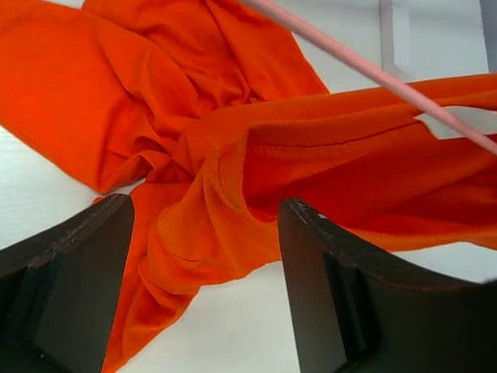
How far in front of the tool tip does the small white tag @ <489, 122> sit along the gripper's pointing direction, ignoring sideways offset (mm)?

13 mm.

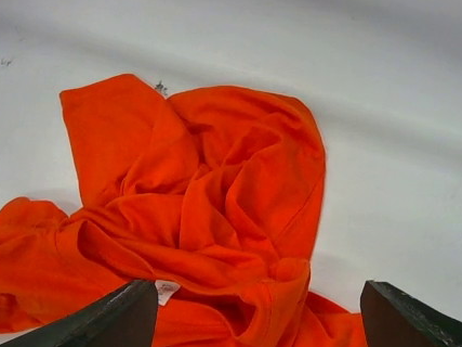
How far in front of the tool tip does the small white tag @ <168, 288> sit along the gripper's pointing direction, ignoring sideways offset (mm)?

123 mm.

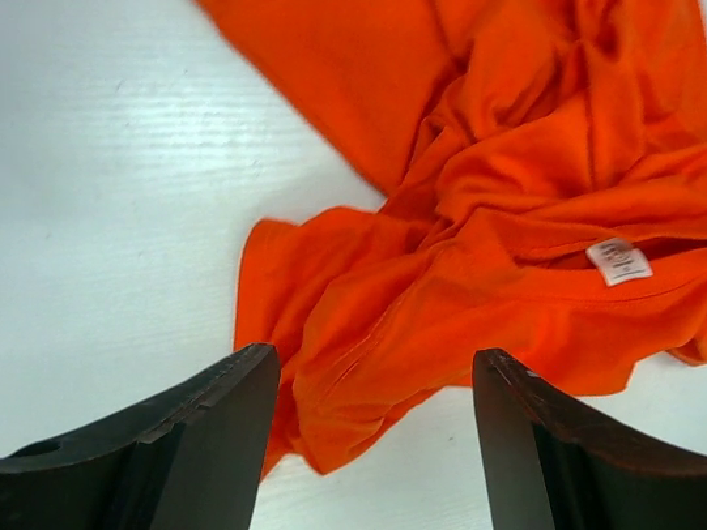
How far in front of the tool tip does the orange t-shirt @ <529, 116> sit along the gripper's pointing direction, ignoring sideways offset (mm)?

178 mm.

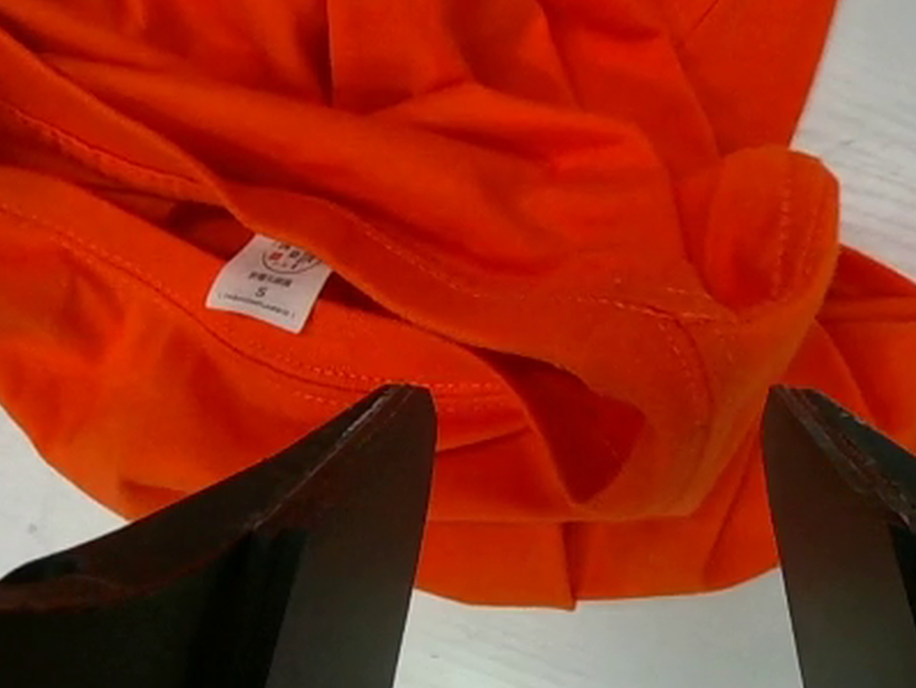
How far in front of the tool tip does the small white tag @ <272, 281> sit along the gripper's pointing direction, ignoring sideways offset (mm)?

57 mm.

